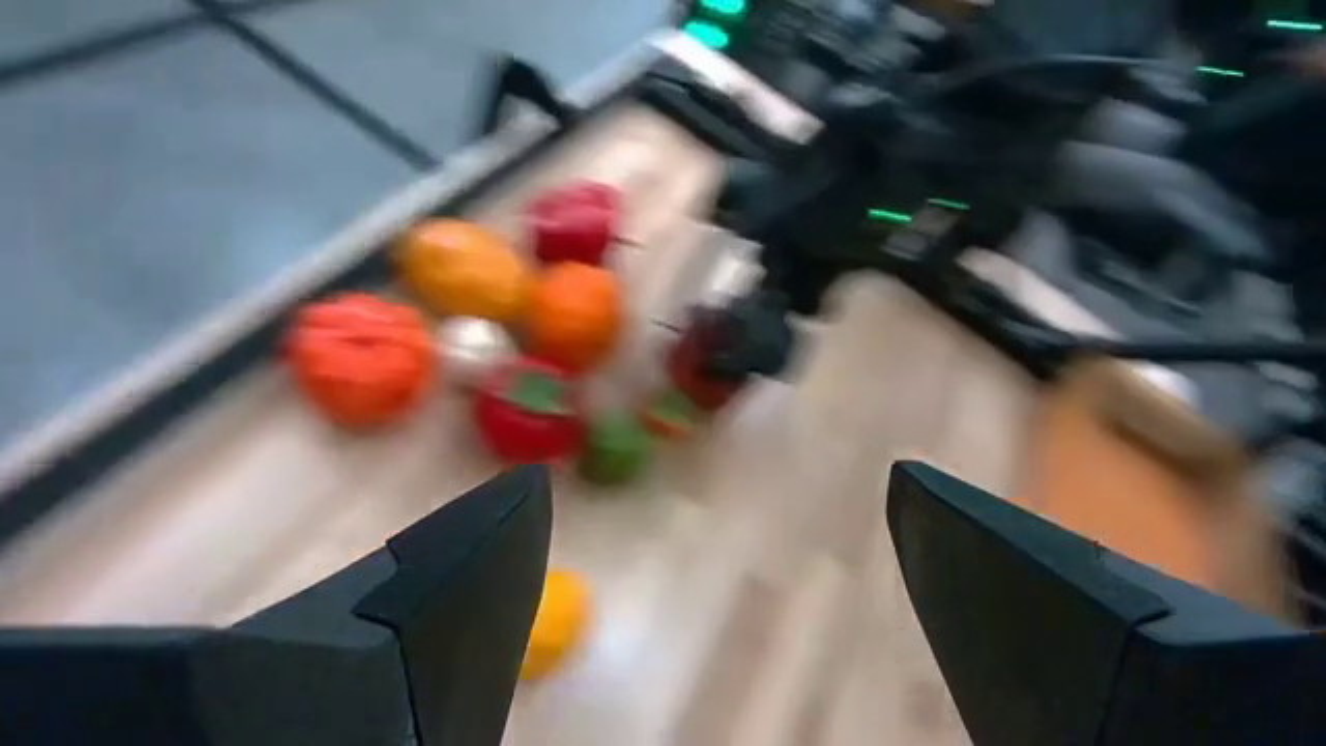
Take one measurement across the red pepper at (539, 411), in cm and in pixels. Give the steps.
Real size ≈ 6.2 cm
Edges: (475, 411), (581, 411)
Size in pixels = 581 − 475 = 106 px
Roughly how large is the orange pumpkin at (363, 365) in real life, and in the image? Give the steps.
Real size ≈ 8.0 cm
Edges: (342, 294), (381, 423)
Size in pixels = √((381 − 342)² + (423 − 294)²) = 135 px
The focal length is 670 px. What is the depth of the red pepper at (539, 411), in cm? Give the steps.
Distance = focal length × real size / size in pixels = 670 × 6.2 / 106 = 39.2 cm
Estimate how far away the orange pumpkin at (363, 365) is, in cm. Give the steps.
Distance = focal length × real size / size in pixels = 670 × 8.0 / 135 = 39.7 cm
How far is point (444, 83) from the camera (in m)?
1.97
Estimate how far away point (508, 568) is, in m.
0.09
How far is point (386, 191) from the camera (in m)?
1.67
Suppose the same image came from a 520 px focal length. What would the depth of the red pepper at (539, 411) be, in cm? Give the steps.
Distance = focal length × real size / size in pixels = 520 × 6.2 / 106 = 30.4 cm
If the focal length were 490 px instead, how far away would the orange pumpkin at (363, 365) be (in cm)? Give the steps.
Distance = focal length × real size / size in pixels = 490 × 8.0 / 135 = 29.0 cm
